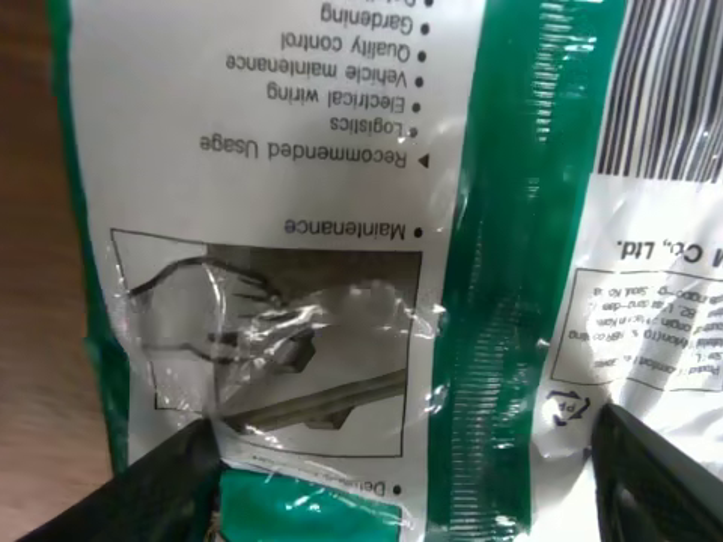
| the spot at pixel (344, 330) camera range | 3.1 in |
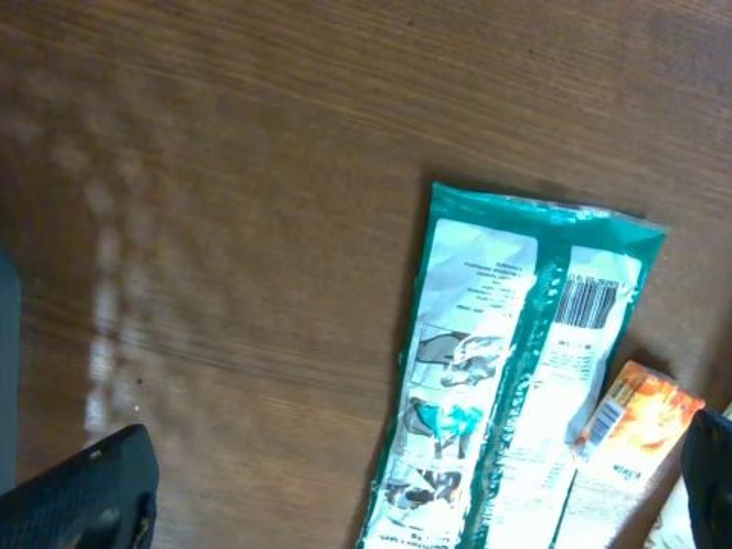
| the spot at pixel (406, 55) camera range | 10.5 in |
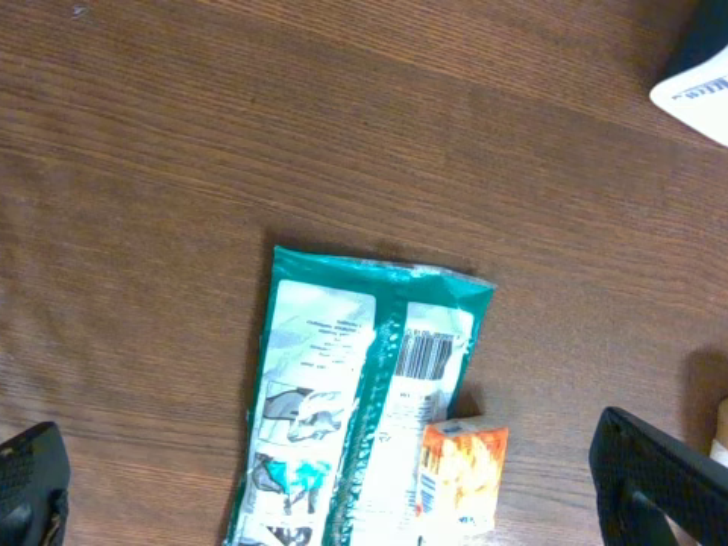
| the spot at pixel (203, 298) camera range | 11.6 in |
